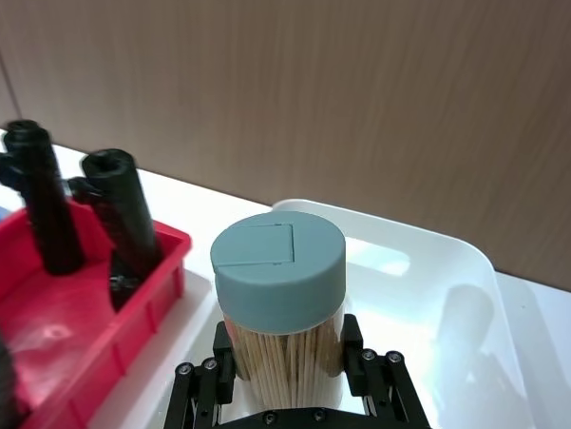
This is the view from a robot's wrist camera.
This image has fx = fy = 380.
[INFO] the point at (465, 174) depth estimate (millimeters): 439
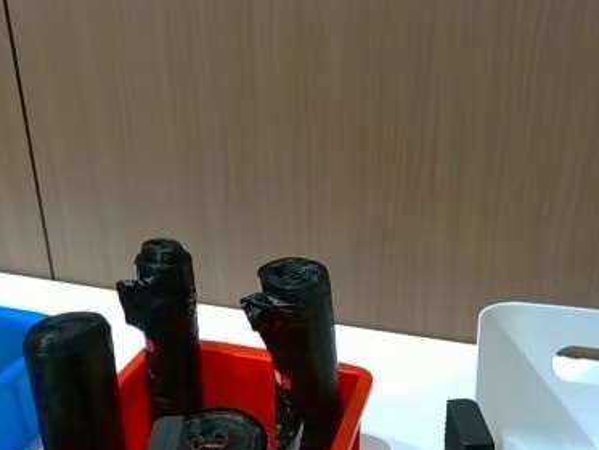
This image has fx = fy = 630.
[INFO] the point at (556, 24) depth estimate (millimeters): 509
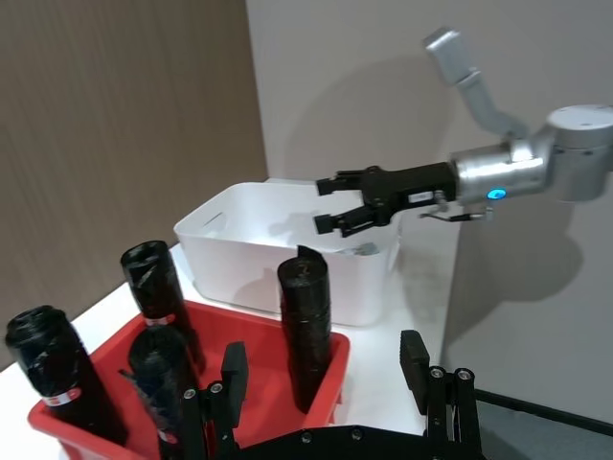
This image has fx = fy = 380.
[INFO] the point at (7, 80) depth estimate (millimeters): 437
